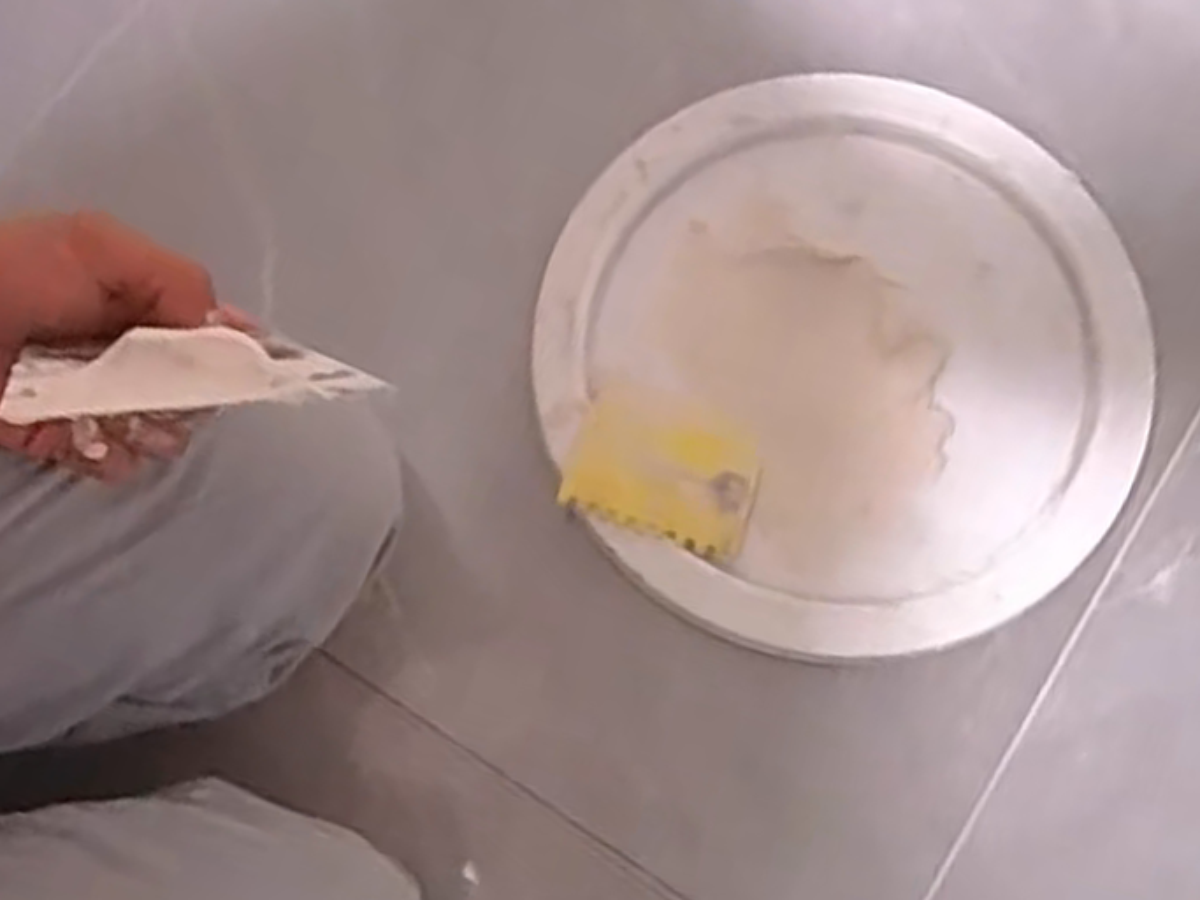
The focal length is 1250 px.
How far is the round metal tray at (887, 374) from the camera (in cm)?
62.2
